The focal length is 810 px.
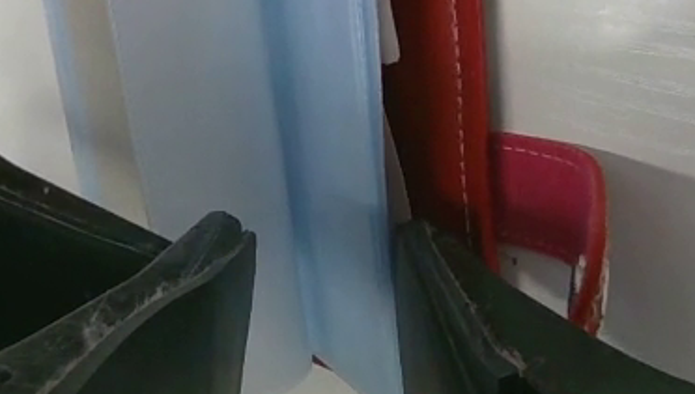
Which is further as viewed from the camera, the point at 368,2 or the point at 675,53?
the point at 368,2

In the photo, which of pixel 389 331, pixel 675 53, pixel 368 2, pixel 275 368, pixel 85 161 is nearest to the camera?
pixel 675 53

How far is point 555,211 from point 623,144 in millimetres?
17

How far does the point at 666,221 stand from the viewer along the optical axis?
12.9cm

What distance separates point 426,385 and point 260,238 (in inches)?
2.80

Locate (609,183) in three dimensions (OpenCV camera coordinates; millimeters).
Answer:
(43, -2, 134)

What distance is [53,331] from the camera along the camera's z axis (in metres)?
0.090

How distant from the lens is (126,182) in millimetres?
238

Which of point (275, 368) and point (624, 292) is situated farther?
point (275, 368)

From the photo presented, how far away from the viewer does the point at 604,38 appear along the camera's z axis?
0.413 feet

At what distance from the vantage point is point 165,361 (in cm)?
8.7

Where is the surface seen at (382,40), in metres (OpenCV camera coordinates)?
(0.006, -0.028, 0.143)

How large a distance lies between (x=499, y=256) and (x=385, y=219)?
23 mm

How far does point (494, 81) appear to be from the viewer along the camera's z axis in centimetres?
14.3

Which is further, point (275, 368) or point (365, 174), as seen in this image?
point (275, 368)

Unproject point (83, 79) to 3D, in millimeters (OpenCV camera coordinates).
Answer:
(-78, -35, 236)

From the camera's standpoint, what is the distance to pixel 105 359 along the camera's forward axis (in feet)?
0.259

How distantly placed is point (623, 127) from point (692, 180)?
0.043 feet

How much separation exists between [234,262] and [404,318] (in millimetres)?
33

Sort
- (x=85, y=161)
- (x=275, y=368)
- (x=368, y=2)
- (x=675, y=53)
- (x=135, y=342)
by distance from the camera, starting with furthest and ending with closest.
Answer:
1. (x=85, y=161)
2. (x=275, y=368)
3. (x=368, y=2)
4. (x=675, y=53)
5. (x=135, y=342)

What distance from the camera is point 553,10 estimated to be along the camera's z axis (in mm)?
130

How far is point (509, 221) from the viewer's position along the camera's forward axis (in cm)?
14.9

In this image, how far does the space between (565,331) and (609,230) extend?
51mm
